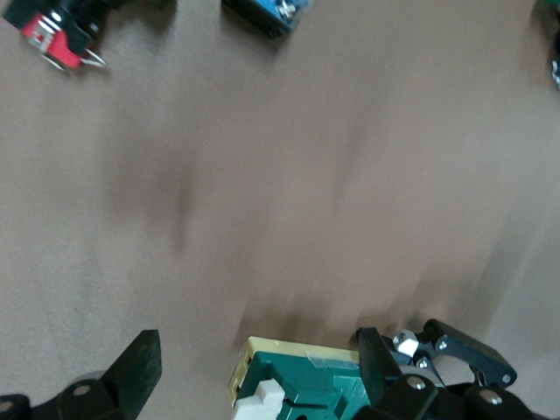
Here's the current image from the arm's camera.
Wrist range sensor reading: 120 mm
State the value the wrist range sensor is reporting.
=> The wrist range sensor reports 120 mm.
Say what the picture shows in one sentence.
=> The picture shows a robot gripper's black jaws near a green and cream component on a greyish-beige surface, with other small coloured parts at the edges.
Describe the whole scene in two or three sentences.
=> A few small parts that look like electrical components lie on a plain greyish-beige surface, with soft shadows across it. A green and cream part with a white piece on it sits at the bottom, between black gripper parts, while a red and black part with metal prongs and a blue part are cut off by the top edge. Another dark object is just visible at the right edge.
From where this photo was taken, how far away is the point at x=306, y=388? Answer in centimetres.
=> Around 20.1 cm.
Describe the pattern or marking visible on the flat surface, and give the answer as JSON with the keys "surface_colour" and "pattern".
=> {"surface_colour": "greyish beige", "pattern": "plain, with soft blurry shadows"}
